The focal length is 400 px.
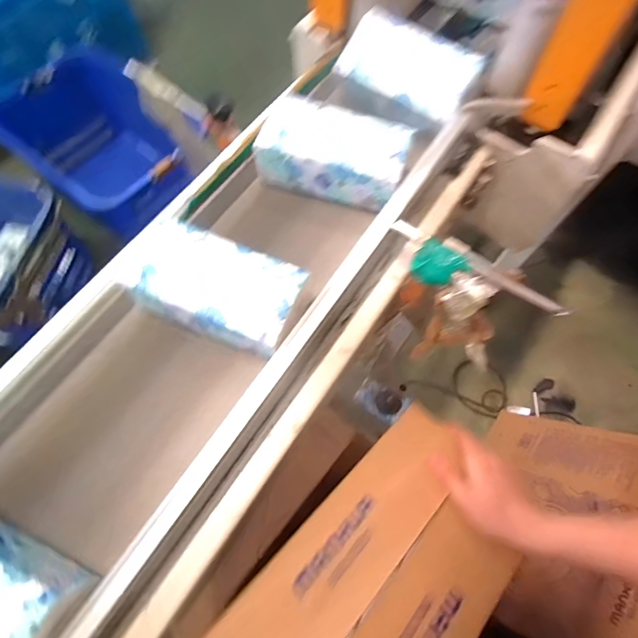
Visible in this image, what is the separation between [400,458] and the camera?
450 millimetres

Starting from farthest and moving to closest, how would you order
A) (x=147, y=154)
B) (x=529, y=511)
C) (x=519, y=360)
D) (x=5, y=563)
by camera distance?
1. (x=147, y=154)
2. (x=519, y=360)
3. (x=529, y=511)
4. (x=5, y=563)

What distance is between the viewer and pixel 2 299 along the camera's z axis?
1047mm

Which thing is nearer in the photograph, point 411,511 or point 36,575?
point 36,575

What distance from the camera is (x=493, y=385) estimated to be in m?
1.354

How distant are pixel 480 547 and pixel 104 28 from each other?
2118 millimetres

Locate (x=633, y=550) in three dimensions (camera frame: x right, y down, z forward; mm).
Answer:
(261, 192, 329)

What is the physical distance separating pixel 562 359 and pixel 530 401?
7.56 inches

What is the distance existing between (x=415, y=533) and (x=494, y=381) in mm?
1071

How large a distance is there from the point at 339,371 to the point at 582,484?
0.848 m

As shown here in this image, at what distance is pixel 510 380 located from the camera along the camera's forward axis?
1366mm

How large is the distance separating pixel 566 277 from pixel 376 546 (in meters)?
1.496

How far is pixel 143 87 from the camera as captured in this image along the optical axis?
515 millimetres

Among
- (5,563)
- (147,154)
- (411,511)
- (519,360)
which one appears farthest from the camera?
(147,154)

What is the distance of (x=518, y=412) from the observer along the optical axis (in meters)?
1.270

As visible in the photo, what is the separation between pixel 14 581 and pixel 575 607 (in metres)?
0.957

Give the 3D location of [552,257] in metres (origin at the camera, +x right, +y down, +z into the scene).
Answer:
(0.897, -0.238, 1.525)

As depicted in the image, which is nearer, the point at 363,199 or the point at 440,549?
the point at 440,549

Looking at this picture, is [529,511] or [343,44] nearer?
[529,511]

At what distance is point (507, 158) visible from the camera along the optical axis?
1.837 ft

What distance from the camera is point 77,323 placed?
0.429 metres

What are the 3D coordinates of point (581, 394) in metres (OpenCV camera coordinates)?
(0.881, 0.253, 1.331)

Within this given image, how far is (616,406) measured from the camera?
51.11 inches
